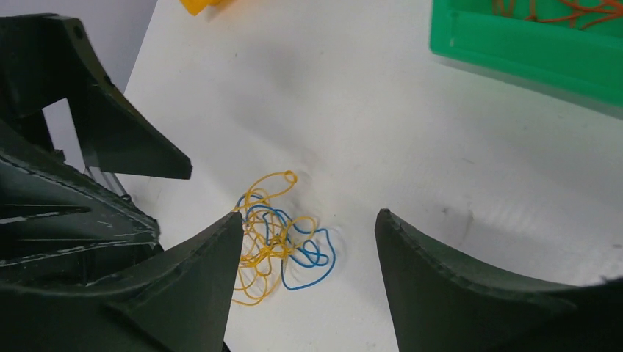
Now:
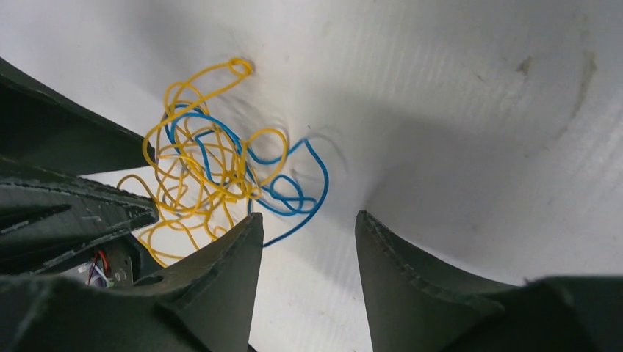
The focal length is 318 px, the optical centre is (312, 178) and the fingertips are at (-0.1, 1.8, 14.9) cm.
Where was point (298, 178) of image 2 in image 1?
[319, 244]
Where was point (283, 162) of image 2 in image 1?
[312, 234]
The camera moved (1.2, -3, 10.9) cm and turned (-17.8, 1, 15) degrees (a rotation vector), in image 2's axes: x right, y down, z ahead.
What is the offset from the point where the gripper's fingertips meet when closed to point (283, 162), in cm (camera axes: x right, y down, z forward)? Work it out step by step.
In image 1: (312, 234)
Lens distortion: small
Without the rotation = (312, 234) rotated by (17.8, -1, -15) degrees = (308, 134)
Disparity in y = 134 - 162 = -28 px
Pixels from centre = 134 - 178 = -44 px
Depth = (focal length * move down - pixels from centre * move ahead) / disparity = (318 * (-3) - (-44) * 10.9) / (-28) = (-954 - (-479.6)) / (-28) = -474.4 / (-28) = 16.9 cm
Right of the camera = (x - centre x) * depth / focal length = (283 - 312) * 16.9 / 318 = -1.5 cm
Down from the camera = (y - centre y) * depth / focal length = (162 - 178) * 16.9 / 318 = -0.9 cm
Offset = (right, down, depth) - fingertips = (-1.5, -0.9, 16.9) - (-0.1, 1.8, 14.9) = (-1.4, -2.7, 2.0) cm
Between the fingers? no
